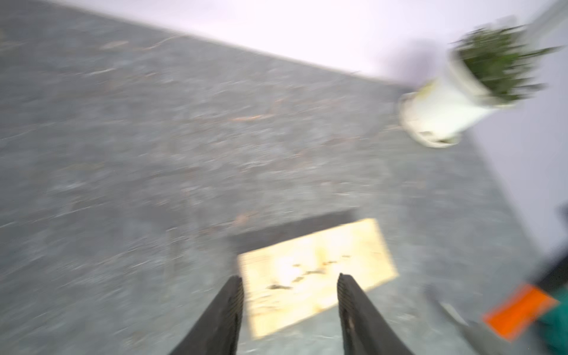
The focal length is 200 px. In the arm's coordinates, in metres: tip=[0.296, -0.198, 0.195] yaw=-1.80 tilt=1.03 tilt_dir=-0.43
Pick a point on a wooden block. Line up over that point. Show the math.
Wooden block: pixel (290, 271)
Where the gripper would land: (238, 295)
Error right in the image ≈ 0.053 m
Error up in the image ≈ 0.023 m
Image right, in the arm's axes = (cos(yaw), sin(yaw)) = (cos(-1.80), sin(-1.80)) = (-0.227, -0.974)
Image up, in the arm's axes = (-sin(yaw), cos(yaw)) = (0.974, -0.227)
Move = error right * image right + error up * image up = 0.053 * (-0.227, -0.974) + 0.023 * (0.974, -0.227) = (0.010, -0.057) m
New position = tip + move = (0.296, -0.198) + (0.010, -0.057) = (0.306, -0.255) m
Length of the move = sqrt(0.010^2 + (-0.057)^2) = 0.058 m
Lined up already (within 0.02 m)? 0.058 >= 0.02, so no
